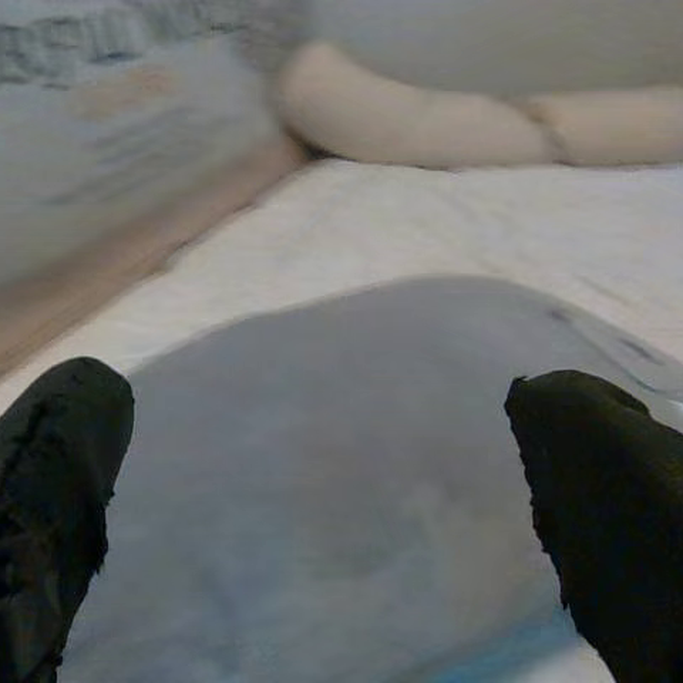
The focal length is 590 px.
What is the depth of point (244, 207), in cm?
88.5
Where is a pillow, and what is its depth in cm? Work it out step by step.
Pixel: (495, 131)
Opposite edges: (279, 81), (527, 163)
Size in pixels = √((527 - 279)² + (163 - 81)²) = 261 px
Real size ≈ 43.5 cm
Depth = focal length · real size / size in pixels = 590 · 43.5 / 261 = 98.3 cm
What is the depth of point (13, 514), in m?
0.063
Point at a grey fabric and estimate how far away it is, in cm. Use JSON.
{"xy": [318, 512], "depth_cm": 21.9}
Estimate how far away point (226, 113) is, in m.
0.877
